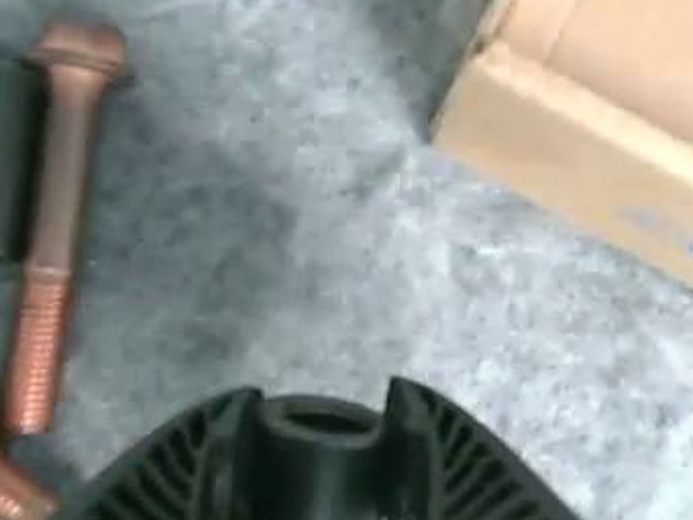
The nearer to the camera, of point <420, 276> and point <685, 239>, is point <685, 239>.
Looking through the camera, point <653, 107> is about 17.0 centimetres away.
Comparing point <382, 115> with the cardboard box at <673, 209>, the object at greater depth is point <382, 115>.
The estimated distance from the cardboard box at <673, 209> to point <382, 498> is 5.8 centimetres.
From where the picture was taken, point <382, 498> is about 12.4 centimetres away.
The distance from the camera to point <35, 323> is 16.0 centimetres.
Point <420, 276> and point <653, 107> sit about 5.4 centimetres from each other.
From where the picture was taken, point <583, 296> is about 16.8 centimetres away.
